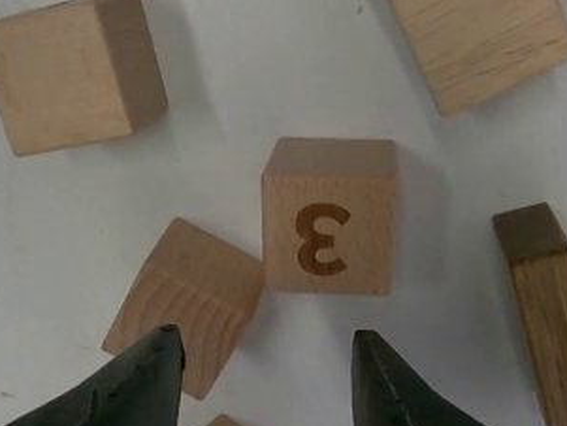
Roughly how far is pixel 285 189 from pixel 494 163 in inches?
2.26

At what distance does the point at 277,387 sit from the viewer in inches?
8.71

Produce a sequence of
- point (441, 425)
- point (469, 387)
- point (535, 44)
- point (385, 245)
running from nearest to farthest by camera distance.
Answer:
1. point (441, 425)
2. point (535, 44)
3. point (385, 245)
4. point (469, 387)

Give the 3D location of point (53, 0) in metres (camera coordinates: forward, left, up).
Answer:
(0.185, 0.057, 0.052)

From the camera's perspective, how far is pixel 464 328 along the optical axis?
0.677ft

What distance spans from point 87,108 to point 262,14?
48 millimetres

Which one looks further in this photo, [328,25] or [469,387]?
[469,387]

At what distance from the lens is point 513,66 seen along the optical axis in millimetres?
150

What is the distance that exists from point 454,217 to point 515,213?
0.015 metres

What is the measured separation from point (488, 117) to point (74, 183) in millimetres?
111

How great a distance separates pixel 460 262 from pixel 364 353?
80mm

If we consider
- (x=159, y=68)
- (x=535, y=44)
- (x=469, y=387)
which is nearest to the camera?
(x=535, y=44)

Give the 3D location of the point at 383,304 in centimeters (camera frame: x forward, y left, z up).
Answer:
(20.6, -2.8, -2.6)

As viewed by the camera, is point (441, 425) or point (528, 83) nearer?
point (441, 425)

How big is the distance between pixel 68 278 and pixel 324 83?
0.094m

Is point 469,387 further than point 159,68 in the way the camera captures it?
Yes

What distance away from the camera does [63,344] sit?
22.5 cm

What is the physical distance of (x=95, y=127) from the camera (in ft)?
0.540

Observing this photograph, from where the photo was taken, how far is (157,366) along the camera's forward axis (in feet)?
0.418

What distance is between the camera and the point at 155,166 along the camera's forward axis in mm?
199

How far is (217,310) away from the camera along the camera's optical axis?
180mm

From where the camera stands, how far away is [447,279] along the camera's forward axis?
201mm

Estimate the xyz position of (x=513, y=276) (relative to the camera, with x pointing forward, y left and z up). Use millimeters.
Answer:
(168, -52, -14)
